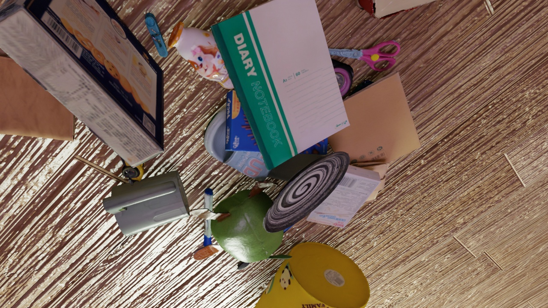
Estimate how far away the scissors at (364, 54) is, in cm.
60.0
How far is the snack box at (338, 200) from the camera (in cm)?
74.8
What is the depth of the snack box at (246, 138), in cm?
57.7
